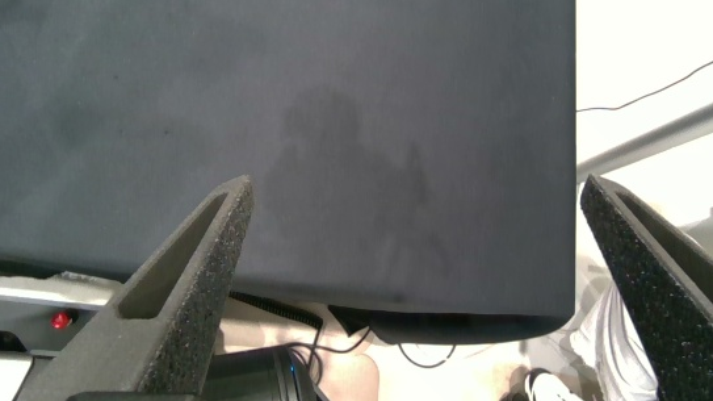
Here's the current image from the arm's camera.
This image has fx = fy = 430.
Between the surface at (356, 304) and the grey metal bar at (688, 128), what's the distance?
28.5 inches.
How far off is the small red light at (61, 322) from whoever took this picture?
30.5 inches.
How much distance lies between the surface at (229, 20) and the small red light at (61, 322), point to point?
27.0 inches.
